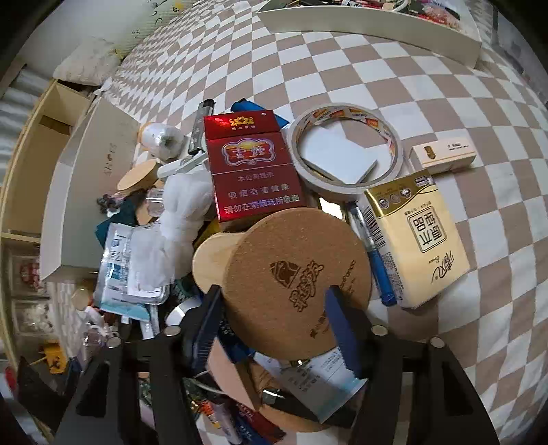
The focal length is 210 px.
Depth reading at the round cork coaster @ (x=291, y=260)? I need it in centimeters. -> 11.2 centimeters
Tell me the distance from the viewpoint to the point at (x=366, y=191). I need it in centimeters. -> 11.2 centimeters
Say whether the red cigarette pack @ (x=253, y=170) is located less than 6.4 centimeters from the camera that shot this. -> no
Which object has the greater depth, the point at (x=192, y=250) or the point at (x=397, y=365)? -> the point at (x=192, y=250)
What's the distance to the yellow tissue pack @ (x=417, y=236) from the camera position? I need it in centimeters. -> 9.9 centimeters
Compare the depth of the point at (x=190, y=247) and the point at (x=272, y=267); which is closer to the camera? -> the point at (x=272, y=267)
